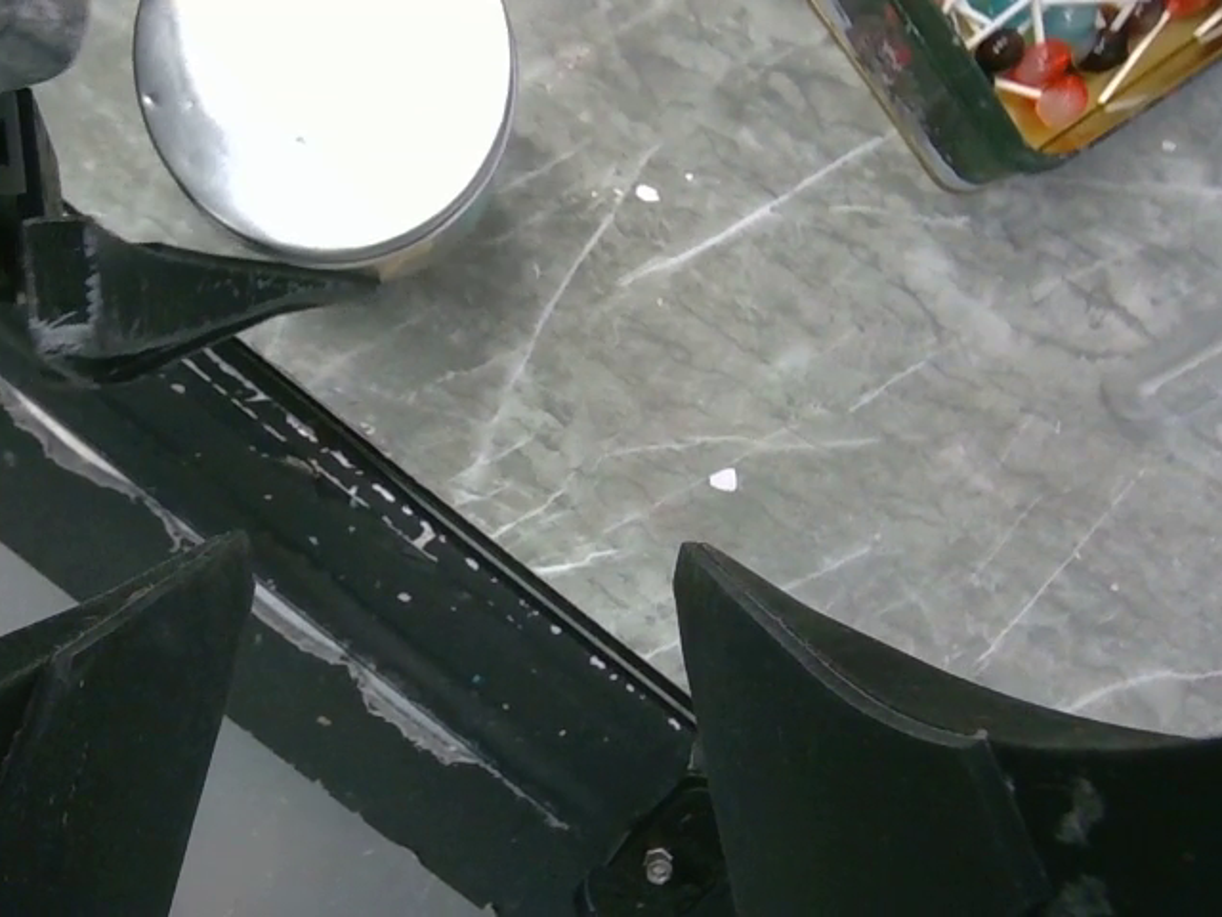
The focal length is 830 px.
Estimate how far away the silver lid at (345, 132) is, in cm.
17.8
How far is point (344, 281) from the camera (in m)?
0.220
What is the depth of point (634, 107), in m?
0.287
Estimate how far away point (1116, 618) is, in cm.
29.8
